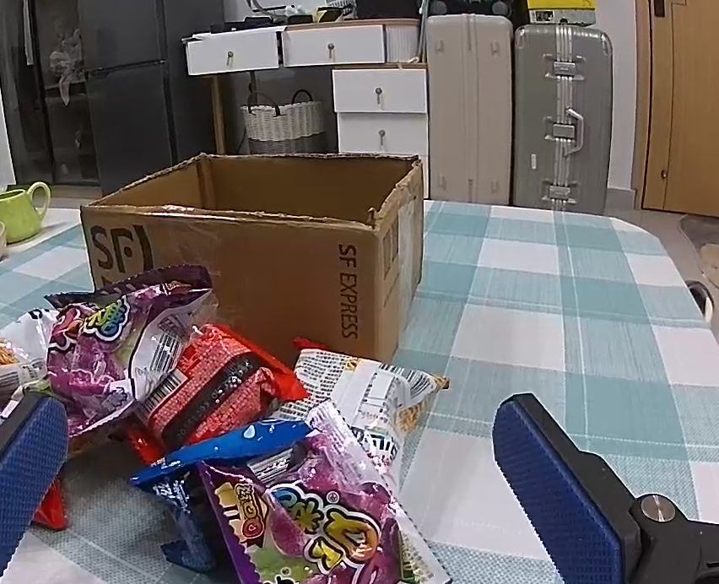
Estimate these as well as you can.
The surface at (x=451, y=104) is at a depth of 1726 millimeters.
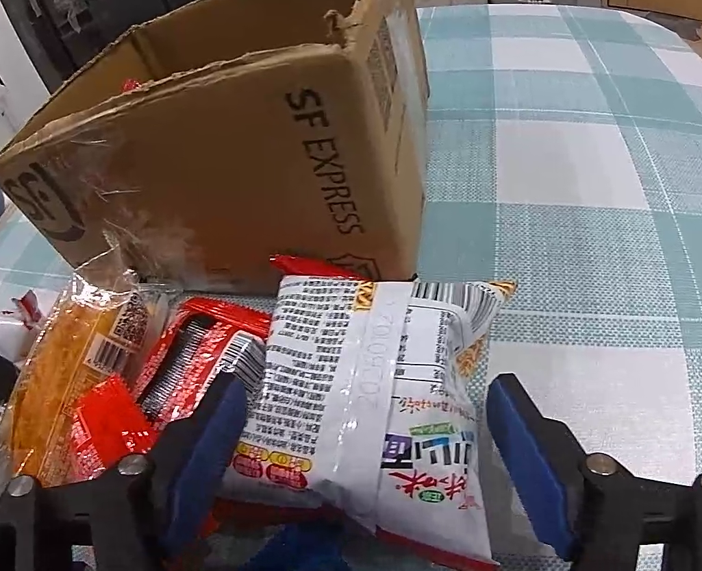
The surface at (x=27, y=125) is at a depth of 168 millimeters.
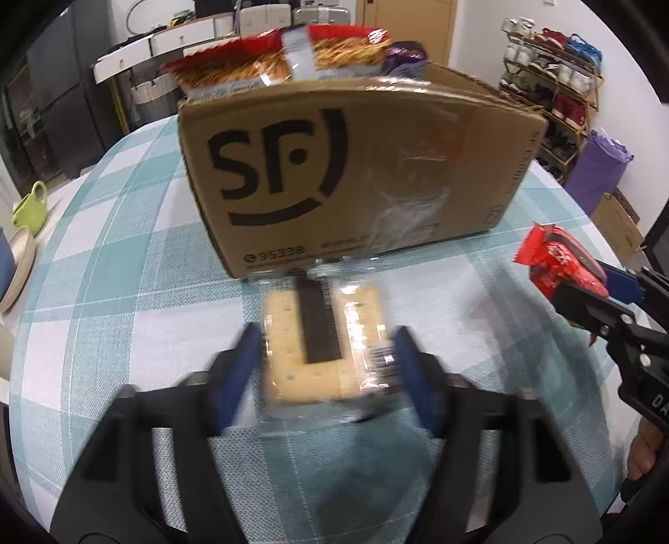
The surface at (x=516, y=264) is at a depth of 169 millimeters.
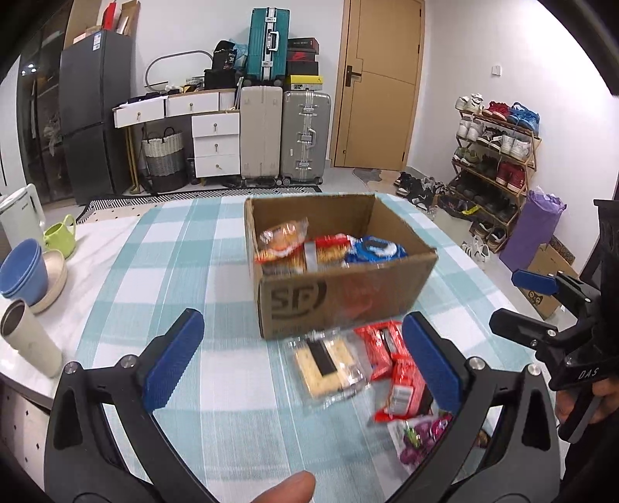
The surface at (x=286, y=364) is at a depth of 239 millimeters.
